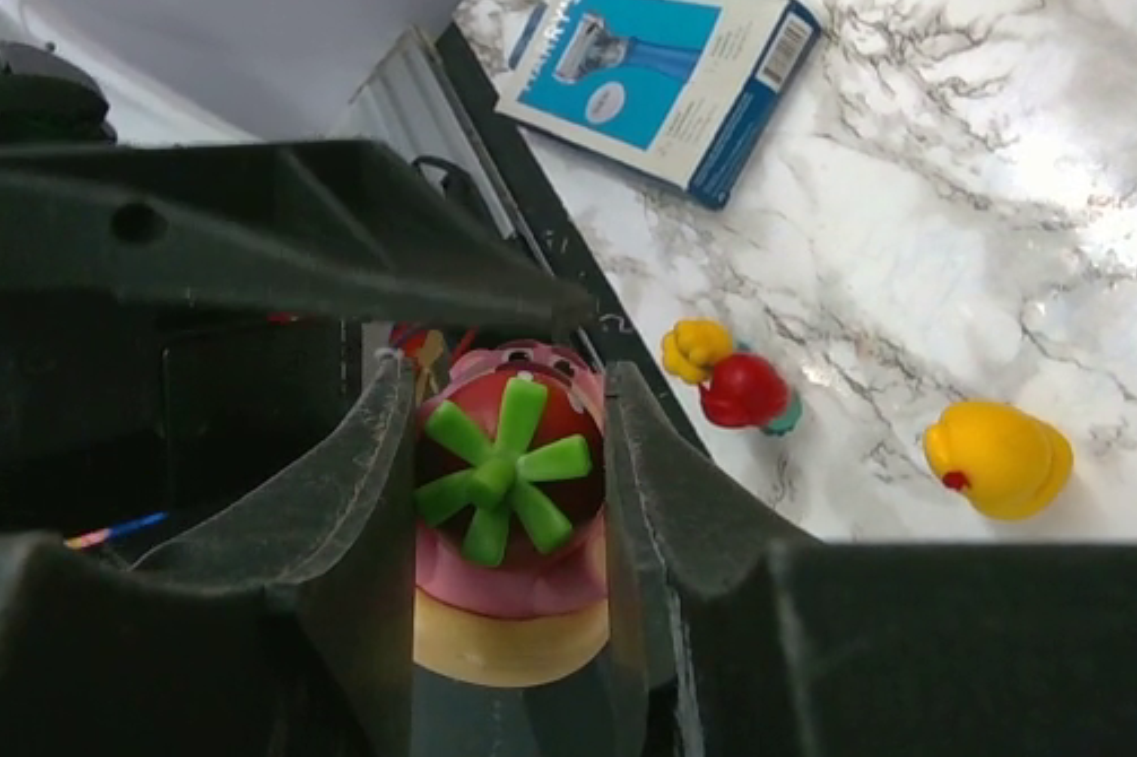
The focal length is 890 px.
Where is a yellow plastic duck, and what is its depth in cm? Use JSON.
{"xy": [995, 455], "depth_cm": 30.0}
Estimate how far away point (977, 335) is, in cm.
36.7
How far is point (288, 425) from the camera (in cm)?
21.4
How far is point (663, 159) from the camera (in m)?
0.476
